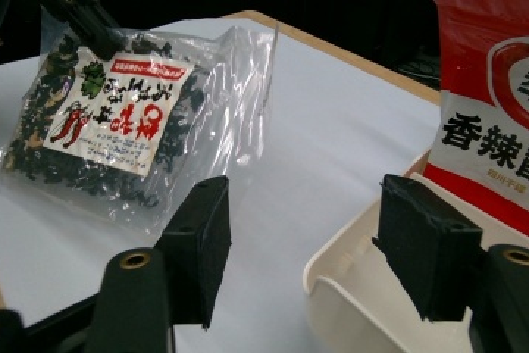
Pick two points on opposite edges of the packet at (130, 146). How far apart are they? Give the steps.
Physical size: about 17.0 cm
Opposite edges: (118, 224), (149, 31)
Size in the image = sqrt((149 - 118)^2 + (224 - 31)^2) = 195 px
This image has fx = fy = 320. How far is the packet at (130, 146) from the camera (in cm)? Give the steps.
Distance from the camera = focal length * physical size / size in the image = 320 * 17.0 / 195 = 27.9 cm
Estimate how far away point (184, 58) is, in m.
0.270
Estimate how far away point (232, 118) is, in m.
0.268
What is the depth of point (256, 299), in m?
0.242
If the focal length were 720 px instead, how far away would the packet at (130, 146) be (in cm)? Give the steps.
Distance from the camera = focal length * physical size / size in the image = 720 * 17.0 / 195 = 62.8 cm
